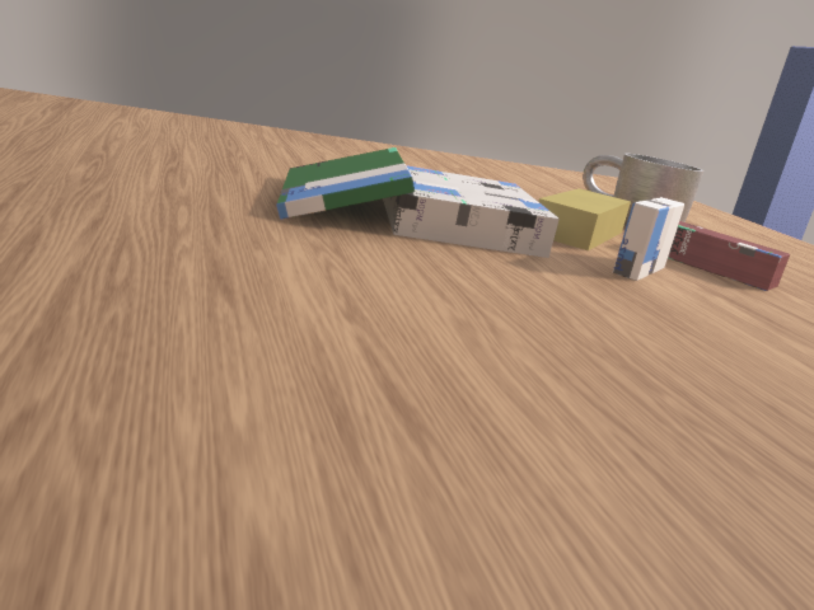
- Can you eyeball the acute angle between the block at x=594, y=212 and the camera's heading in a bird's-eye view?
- 26 deg
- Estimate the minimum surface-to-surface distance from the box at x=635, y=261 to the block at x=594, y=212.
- 3.4 cm
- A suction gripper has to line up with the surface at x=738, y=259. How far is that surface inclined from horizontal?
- 90 deg
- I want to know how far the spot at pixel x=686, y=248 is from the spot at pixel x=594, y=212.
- 8.2 cm
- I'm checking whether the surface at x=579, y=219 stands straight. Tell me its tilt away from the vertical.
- 0 deg
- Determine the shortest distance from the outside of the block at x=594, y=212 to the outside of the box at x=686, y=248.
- 3.2 cm
